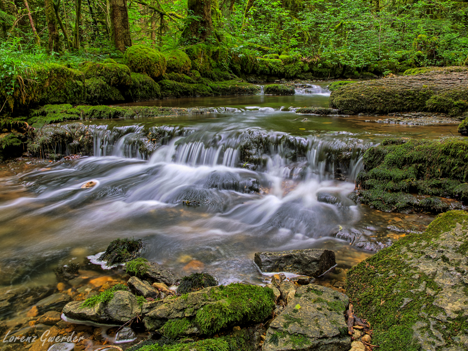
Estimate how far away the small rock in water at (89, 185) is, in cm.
582.0
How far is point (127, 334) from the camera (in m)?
2.162
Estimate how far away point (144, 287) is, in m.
2.604
